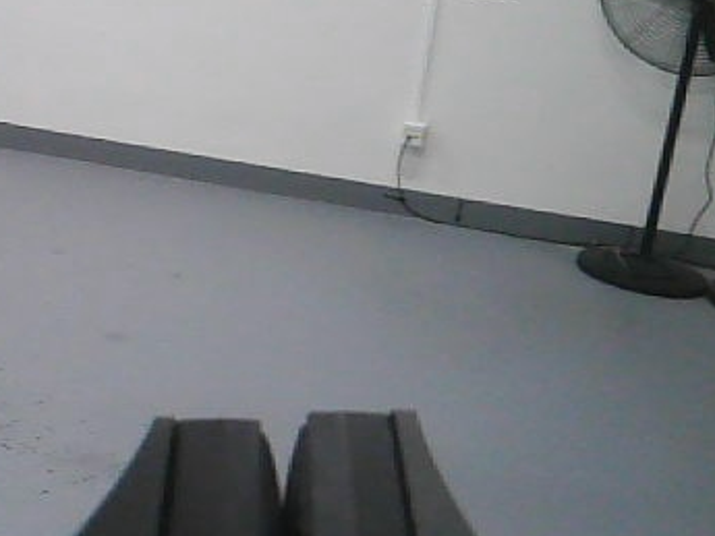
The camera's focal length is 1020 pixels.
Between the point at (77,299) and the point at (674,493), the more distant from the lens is the point at (77,299).
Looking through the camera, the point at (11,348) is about 2.21 m away.
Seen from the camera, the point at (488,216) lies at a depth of 3.63 m.
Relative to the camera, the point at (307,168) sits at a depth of 3.67 m.
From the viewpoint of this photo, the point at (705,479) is 2.15 m away.
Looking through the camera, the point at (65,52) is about 3.64 m away.
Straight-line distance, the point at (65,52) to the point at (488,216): 1.64 m.
